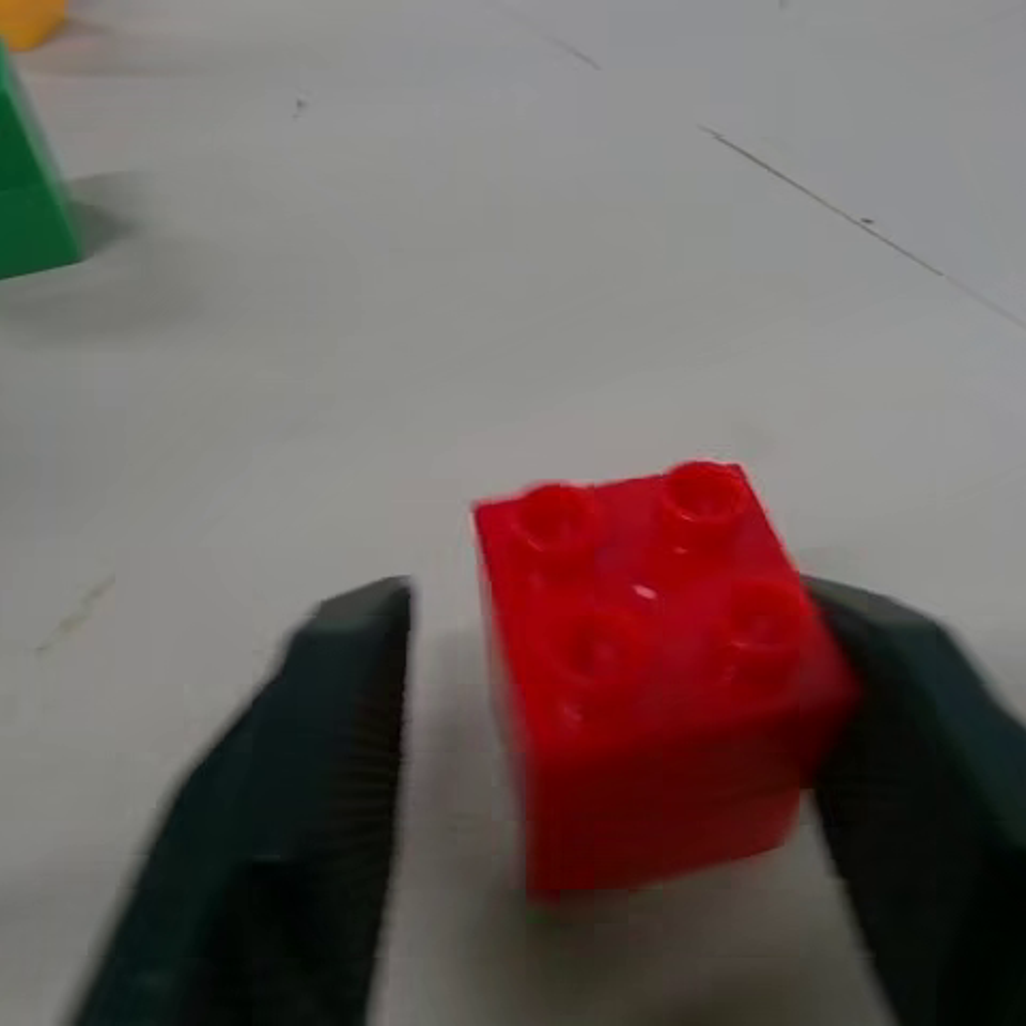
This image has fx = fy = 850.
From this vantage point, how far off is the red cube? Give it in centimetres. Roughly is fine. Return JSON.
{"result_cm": 8}
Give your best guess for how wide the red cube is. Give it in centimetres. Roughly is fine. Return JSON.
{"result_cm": 3}
